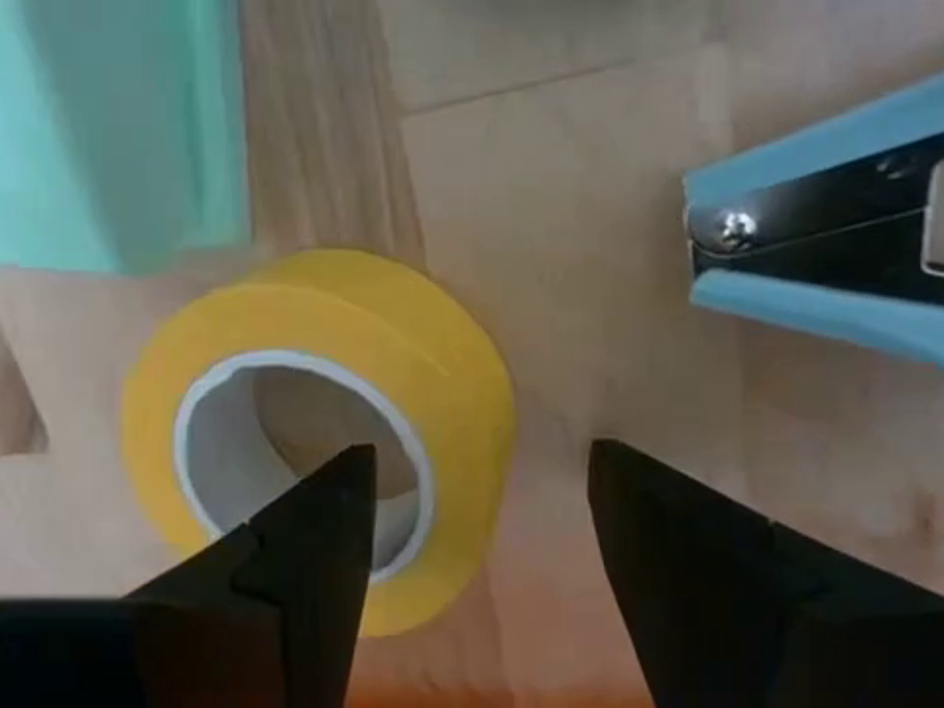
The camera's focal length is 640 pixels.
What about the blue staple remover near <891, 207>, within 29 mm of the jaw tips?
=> No
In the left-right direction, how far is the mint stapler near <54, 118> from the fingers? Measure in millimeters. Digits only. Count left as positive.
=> +53
